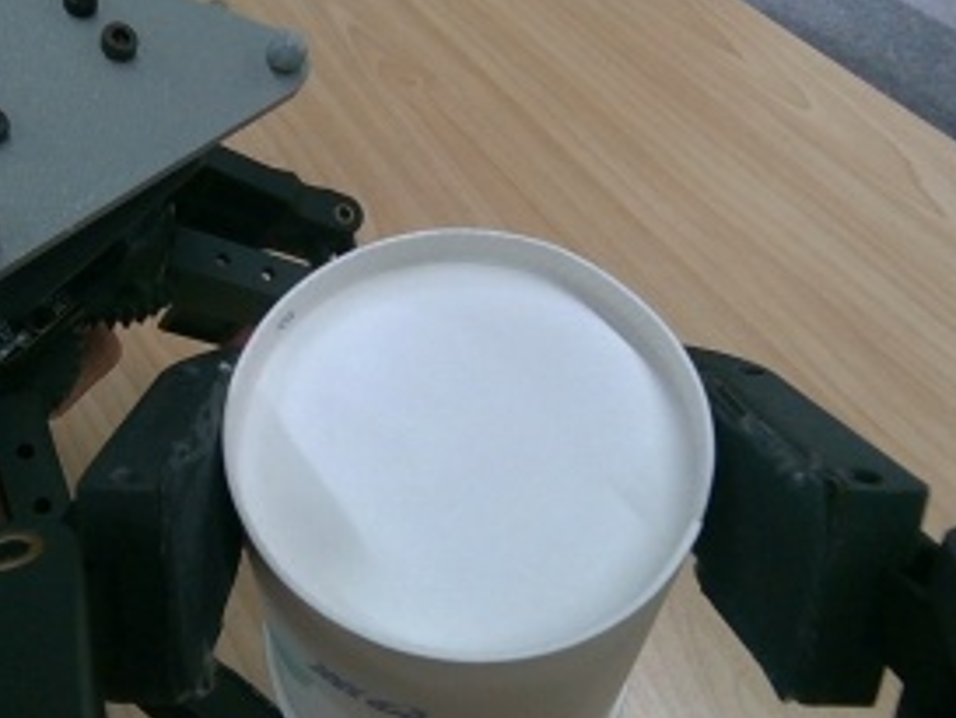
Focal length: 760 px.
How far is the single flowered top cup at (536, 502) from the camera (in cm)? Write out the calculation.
Physical size ≈ 4.6 cm
Edge pixels: (236, 502), (705, 502)
Apparent size = 705 - 236 = 469 px
Depth = focal length · physical size / apparent size = 760 · 4.6 / 469 = 7.5 cm
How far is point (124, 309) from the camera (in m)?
0.16
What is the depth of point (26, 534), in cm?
6.6
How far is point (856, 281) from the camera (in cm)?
32.4
